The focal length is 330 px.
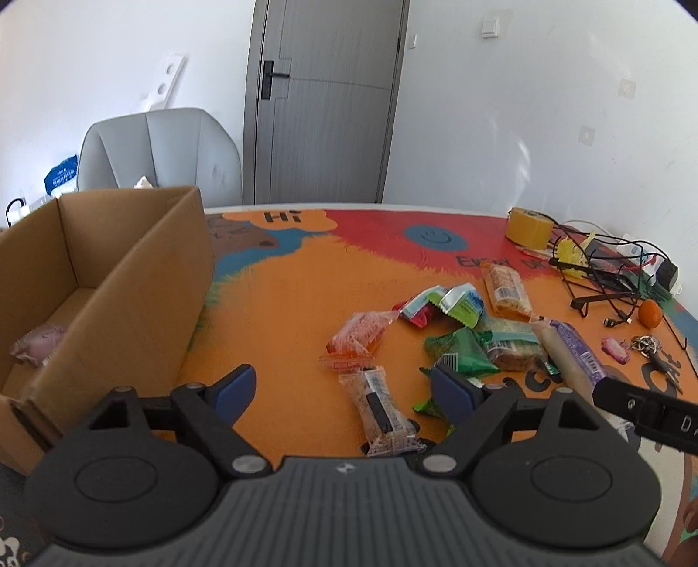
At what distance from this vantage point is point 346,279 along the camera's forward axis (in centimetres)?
31.6

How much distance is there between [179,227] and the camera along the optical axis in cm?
17.4

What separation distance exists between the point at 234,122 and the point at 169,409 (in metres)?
1.786

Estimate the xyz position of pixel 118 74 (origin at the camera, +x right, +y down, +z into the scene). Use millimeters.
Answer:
(-1209, -1162, 1120)

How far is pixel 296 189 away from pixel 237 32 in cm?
100.2

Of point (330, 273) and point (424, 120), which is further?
point (424, 120)

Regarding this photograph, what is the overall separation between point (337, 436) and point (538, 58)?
1138mm

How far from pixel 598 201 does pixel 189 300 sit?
0.897m

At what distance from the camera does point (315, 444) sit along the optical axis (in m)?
0.166

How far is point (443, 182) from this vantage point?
1.330 m

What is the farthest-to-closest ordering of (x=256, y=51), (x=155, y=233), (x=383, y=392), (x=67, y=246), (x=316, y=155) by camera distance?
(x=316, y=155)
(x=256, y=51)
(x=67, y=246)
(x=383, y=392)
(x=155, y=233)

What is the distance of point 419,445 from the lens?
0.151 m

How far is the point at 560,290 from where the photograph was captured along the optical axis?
355mm

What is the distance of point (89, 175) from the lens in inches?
21.03

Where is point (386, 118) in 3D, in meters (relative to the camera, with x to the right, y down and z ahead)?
(0.246, -1.021, 1.716)

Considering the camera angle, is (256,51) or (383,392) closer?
(383,392)

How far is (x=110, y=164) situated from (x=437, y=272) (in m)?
0.768

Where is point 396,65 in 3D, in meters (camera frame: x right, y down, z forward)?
(0.300, -1.304, 1.524)

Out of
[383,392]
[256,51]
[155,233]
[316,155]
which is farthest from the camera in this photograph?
[316,155]

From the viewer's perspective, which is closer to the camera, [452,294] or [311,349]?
[311,349]

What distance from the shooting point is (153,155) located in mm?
697

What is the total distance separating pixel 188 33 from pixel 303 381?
1851mm

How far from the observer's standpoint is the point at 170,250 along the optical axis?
0.162 metres
